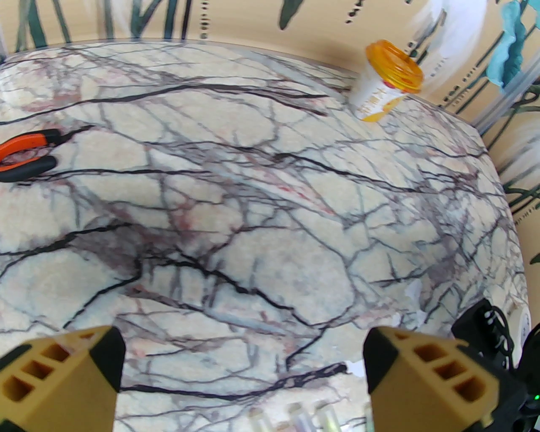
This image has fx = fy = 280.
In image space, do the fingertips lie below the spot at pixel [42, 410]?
No.
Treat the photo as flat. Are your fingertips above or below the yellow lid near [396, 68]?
The fingertips appear below the yellow lid near [396, 68] in the photo.
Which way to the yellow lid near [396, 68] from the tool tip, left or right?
Horizontally, the yellow lid near [396, 68] is offset from the gripper to the right.
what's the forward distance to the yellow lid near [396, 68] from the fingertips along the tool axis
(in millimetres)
Only counting the approach direction, the yellow lid near [396, 68] is forward of the fingertip plane by 256 mm.
